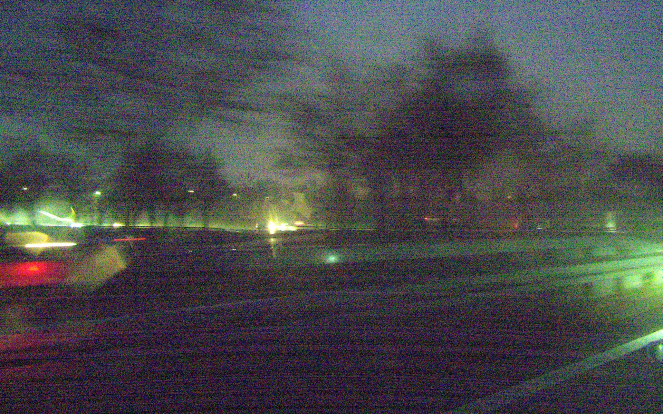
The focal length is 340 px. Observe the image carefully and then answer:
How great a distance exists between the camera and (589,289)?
22.8 ft

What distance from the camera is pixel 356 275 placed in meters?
8.40

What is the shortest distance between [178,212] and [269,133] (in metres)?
33.9

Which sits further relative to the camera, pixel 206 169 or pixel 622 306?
pixel 206 169

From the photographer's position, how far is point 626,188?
74.9 ft

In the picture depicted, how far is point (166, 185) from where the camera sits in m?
36.5

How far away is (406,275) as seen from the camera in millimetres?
8389

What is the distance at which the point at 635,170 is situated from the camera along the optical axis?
21.5 m

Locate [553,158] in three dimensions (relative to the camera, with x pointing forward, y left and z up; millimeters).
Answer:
(16455, -10594, 2356)

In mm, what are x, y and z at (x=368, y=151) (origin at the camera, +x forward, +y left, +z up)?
(11687, -1174, 1912)

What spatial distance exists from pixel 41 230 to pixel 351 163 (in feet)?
136

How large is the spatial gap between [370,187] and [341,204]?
582 inches

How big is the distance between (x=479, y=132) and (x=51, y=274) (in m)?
11.9

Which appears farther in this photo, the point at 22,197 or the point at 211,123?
the point at 22,197

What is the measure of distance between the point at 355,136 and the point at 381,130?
239 cm

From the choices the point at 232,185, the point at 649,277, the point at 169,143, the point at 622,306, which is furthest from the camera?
the point at 232,185

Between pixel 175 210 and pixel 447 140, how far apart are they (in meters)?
35.3

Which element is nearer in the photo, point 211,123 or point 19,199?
point 211,123

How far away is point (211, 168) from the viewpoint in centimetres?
3605

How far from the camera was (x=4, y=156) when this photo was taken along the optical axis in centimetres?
4388

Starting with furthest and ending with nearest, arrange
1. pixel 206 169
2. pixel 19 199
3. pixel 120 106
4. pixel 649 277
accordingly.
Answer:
pixel 19 199, pixel 206 169, pixel 649 277, pixel 120 106

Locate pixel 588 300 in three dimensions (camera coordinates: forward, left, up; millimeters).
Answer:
(6079, -4542, -1567)

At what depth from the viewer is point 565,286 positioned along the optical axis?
602cm
